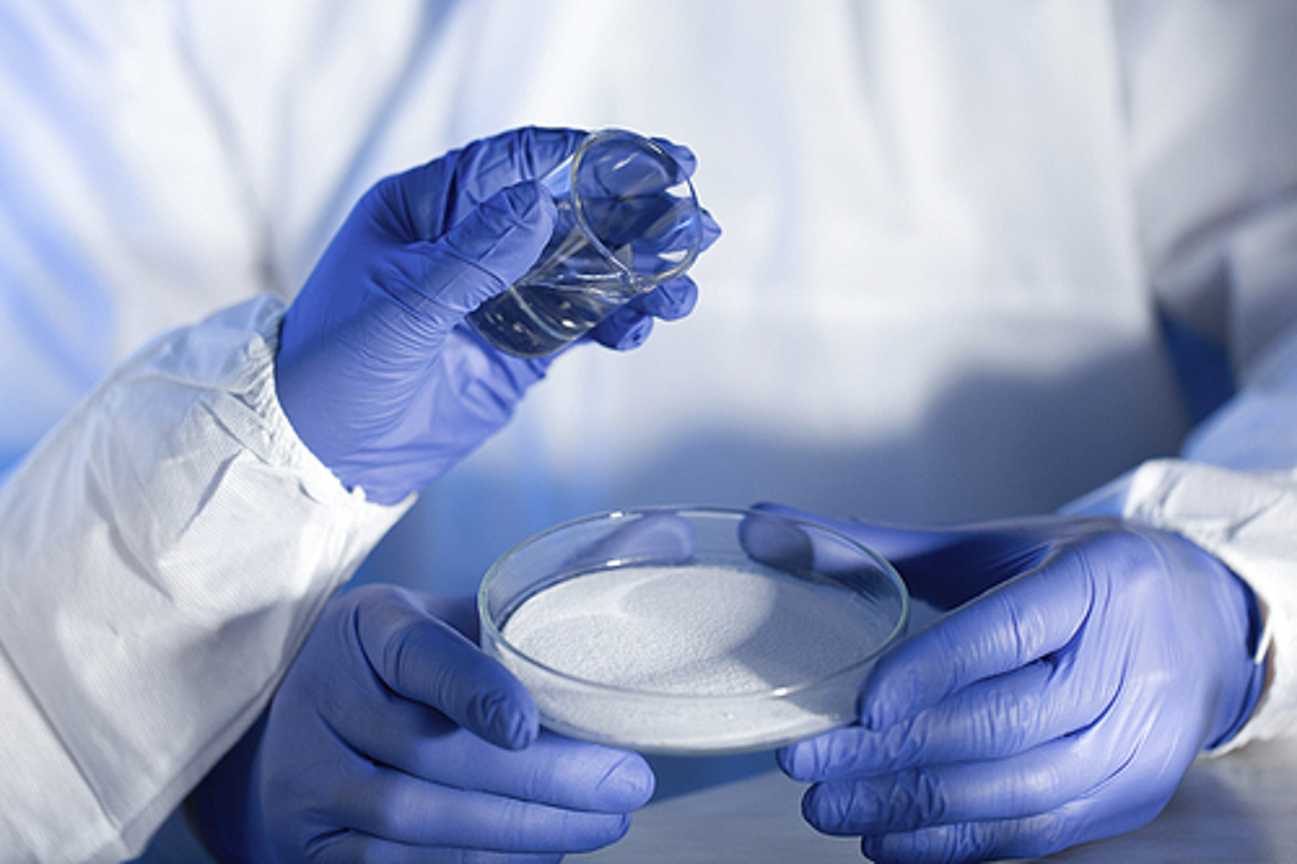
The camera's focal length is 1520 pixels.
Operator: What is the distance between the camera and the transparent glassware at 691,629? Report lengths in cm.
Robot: The transparent glassware at 691,629 sits about 38.9cm away.
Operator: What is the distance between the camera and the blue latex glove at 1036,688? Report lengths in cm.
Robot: The blue latex glove at 1036,688 sits about 41.6cm away.
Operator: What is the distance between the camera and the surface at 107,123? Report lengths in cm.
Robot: The surface at 107,123 sits about 54.8cm away.
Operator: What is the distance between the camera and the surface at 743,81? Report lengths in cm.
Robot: The surface at 743,81 sits about 58.0cm away.
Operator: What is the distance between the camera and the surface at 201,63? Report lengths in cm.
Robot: The surface at 201,63 sits about 55.4cm away.
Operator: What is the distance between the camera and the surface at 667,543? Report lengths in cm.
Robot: The surface at 667,543 sits about 42.4cm away.
